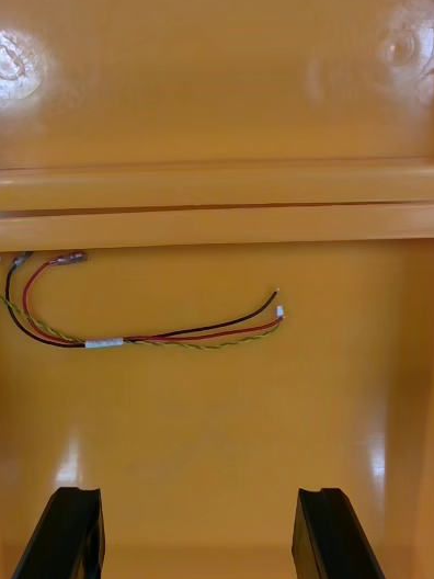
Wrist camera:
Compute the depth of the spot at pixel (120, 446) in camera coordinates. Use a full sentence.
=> From the lens, the spot at pixel (120, 446) is about 11.4 inches away.
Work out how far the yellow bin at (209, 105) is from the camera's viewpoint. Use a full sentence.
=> The z-distance from the camera to the yellow bin at (209, 105) is 9.3 inches.
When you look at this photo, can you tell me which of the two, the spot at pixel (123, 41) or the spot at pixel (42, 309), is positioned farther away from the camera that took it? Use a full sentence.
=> Given the spot at pixel (123, 41) and the spot at pixel (42, 309), the farther one from the lens is the spot at pixel (42, 309).
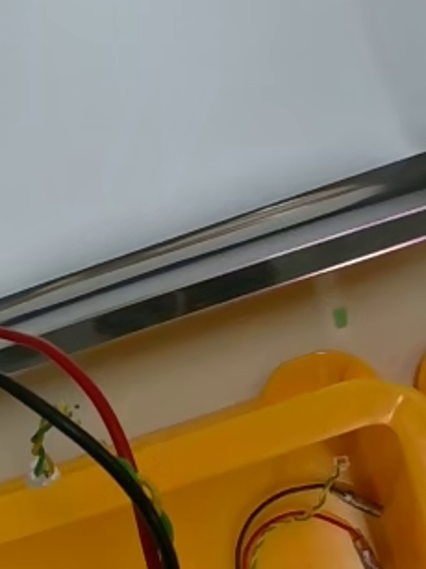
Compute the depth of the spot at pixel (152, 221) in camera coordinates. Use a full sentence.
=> From the lens, the spot at pixel (152, 221) is about 11.0 inches away.
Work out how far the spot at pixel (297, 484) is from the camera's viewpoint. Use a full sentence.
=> The z-distance from the camera to the spot at pixel (297, 484) is 11.7 inches.
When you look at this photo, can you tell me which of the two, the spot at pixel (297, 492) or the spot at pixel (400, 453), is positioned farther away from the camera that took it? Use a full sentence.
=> Given the spot at pixel (297, 492) and the spot at pixel (400, 453), the farther one from the lens is the spot at pixel (297, 492).
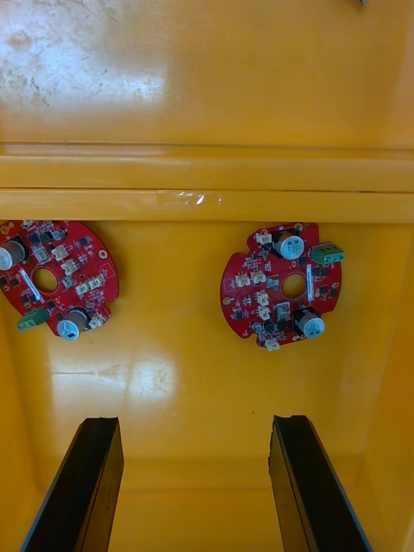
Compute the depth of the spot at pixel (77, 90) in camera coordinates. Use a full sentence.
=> From the lens, the spot at pixel (77, 90) is about 8.0 inches away.
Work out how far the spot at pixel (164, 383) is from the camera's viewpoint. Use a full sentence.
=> The z-distance from the camera to the spot at pixel (164, 383) is 10.8 inches.
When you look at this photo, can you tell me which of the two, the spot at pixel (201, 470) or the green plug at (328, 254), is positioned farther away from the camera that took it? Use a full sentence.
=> Given the spot at pixel (201, 470) and the green plug at (328, 254), the farther one from the lens is the spot at pixel (201, 470).
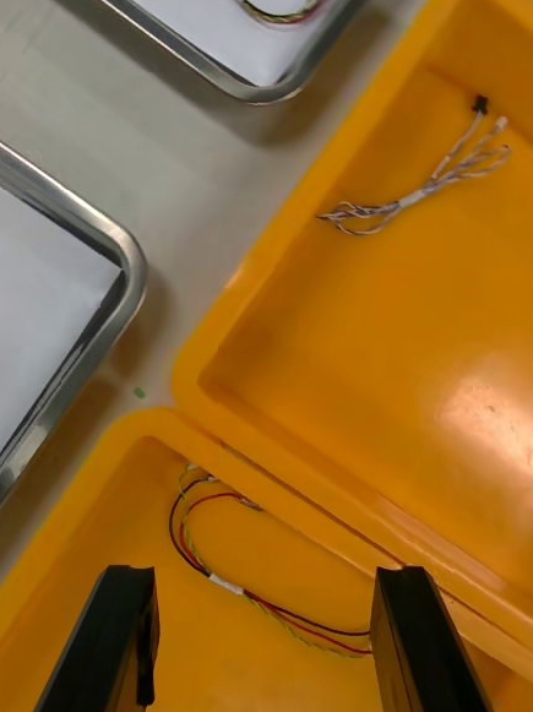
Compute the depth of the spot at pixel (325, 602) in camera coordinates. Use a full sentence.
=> From the lens, the spot at pixel (325, 602) is about 13.0 inches away.
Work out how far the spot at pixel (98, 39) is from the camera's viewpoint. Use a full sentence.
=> The z-distance from the camera to the spot at pixel (98, 39) is 12.4 inches.
